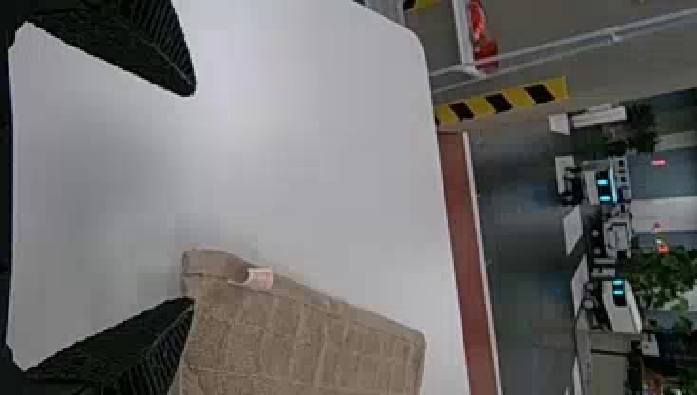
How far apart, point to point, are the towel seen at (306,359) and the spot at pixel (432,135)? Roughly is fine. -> 345 mm
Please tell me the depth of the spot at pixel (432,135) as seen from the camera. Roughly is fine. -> 555 mm
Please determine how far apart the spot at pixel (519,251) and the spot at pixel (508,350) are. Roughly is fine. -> 1005 mm
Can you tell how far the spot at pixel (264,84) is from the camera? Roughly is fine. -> 320 mm
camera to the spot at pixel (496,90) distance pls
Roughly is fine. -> 1980 mm
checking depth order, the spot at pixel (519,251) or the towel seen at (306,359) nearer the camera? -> The towel seen at (306,359)
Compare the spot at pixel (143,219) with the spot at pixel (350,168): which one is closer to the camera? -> The spot at pixel (143,219)
